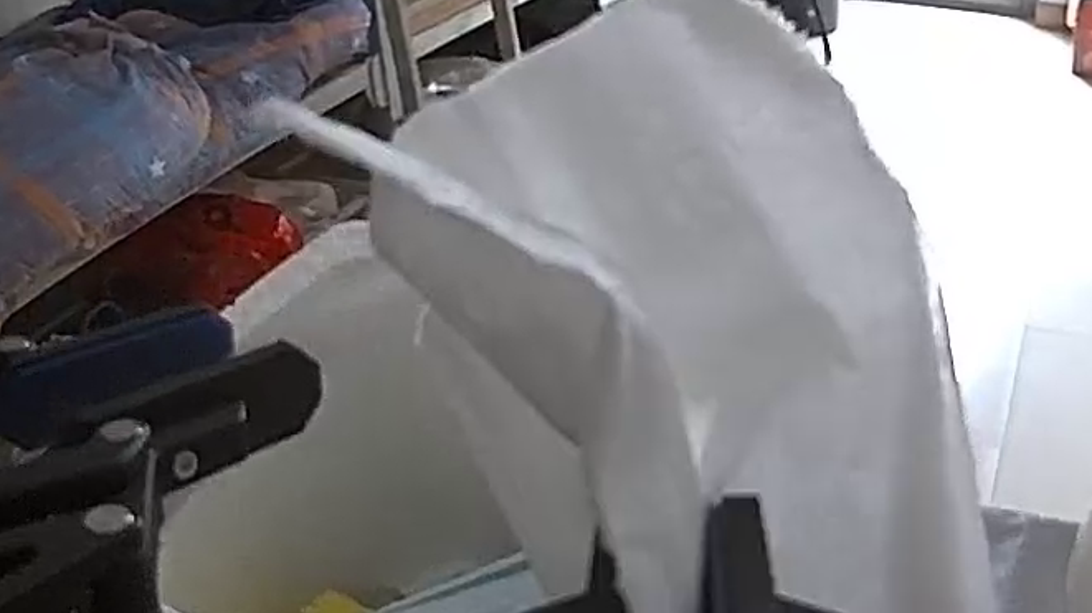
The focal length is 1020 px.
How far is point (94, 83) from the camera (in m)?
1.181
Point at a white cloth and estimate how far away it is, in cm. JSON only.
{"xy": [659, 247], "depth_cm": 13.6}
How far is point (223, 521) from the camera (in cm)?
26.7
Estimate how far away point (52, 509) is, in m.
0.122
